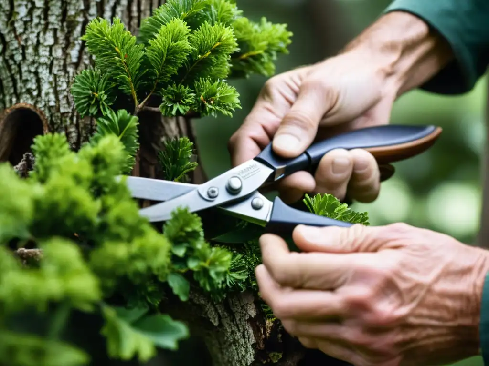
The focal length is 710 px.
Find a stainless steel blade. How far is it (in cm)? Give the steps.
Location: (215, 191)
Edge pixels: (145, 217), (272, 169)
Apparent span = √((272 − 145)² + (217 − 169)²) = 136 px
True span ≈ 9.5 cm
Distance from the camera = focal length × true span ÷ apparent span = 710 × 9.5 ÷ 136 = 49.6 cm
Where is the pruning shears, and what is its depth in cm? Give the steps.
Location: (270, 171)
Edge pixels: (141, 212), (439, 135)
Apparent span = √((439 − 141)² + (212 − 135)²) = 308 px
True span ≈ 21.8 cm
Distance from the camera = focal length × true span ÷ apparent span = 710 × 21.8 ÷ 308 = 50.3 cm
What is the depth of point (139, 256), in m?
0.38
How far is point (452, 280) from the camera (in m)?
0.47
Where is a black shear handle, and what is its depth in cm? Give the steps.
Location: (365, 139)
Edge pixels: (256, 159), (441, 131)
Apparent span = √((441 − 256)² + (159 − 131)²) = 187 px
True span ≈ 15.4 cm
Distance from the camera = focal length × true span ÷ apparent span = 710 × 15.4 ÷ 187 = 58.5 cm
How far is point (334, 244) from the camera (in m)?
0.45
